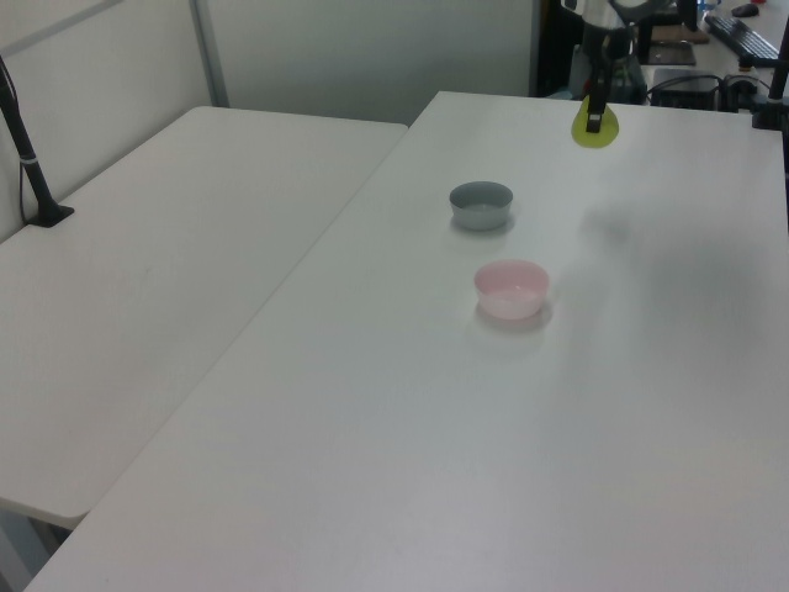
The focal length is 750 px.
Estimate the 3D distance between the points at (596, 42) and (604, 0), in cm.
6.8
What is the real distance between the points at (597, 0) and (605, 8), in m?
0.017
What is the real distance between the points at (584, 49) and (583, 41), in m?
0.014
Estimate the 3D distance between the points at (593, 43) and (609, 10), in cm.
6.0
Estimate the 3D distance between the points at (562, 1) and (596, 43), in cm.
9.8
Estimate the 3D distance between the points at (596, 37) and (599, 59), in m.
0.035
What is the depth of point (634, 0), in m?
1.002
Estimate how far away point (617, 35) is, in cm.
116.0
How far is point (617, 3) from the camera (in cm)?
102.1
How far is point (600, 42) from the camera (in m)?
1.170
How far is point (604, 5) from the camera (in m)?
1.128
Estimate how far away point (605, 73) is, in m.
1.195
